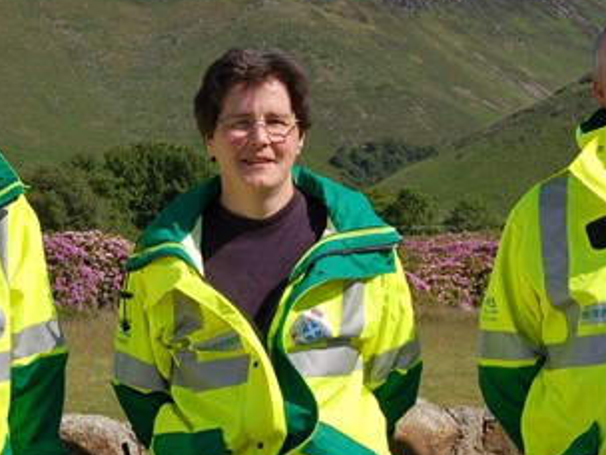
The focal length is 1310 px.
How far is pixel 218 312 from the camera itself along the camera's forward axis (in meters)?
2.94

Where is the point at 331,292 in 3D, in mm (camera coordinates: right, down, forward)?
(65, 150, 3067)

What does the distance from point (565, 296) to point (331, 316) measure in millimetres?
541

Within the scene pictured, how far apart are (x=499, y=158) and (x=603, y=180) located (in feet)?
257

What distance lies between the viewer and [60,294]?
484 inches

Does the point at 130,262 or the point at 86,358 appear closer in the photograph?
the point at 130,262

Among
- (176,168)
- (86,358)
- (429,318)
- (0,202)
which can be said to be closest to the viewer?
(0,202)

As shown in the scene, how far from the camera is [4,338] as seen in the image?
2894mm

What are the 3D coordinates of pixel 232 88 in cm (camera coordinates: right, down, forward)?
(-17, -33, 314)

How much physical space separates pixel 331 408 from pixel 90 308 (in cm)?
950

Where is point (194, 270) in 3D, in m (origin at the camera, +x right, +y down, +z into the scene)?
(-0.25, 0.10, 3.01)

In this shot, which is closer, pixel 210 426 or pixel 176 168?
pixel 210 426

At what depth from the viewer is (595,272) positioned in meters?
3.09

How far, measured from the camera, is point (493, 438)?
418cm

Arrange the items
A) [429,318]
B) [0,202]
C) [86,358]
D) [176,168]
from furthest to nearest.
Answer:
[176,168] > [429,318] > [86,358] > [0,202]

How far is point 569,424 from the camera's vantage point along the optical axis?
3.07m

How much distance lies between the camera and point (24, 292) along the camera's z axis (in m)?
2.98

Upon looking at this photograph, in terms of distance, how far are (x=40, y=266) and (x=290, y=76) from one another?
0.75 meters

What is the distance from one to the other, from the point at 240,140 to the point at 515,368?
86 centimetres

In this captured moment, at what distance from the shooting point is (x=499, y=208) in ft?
230

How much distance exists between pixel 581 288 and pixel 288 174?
73 cm

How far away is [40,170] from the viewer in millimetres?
45545

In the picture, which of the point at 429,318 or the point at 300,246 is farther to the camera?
the point at 429,318
